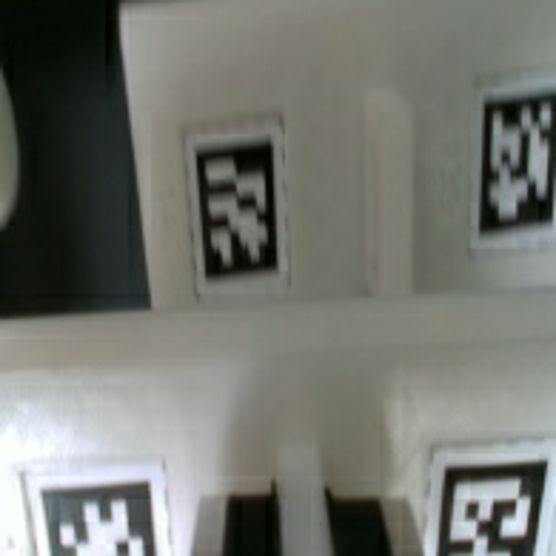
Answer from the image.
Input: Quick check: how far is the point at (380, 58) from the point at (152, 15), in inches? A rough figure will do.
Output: 2 in
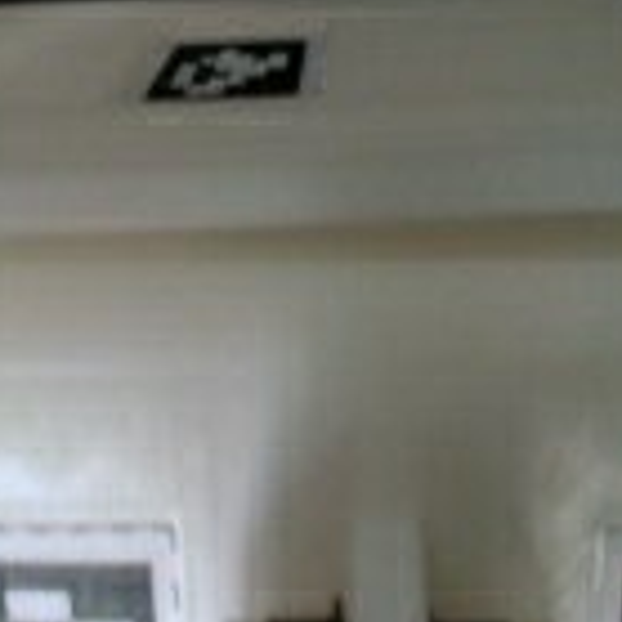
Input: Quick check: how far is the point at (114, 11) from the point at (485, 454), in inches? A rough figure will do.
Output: 3 in
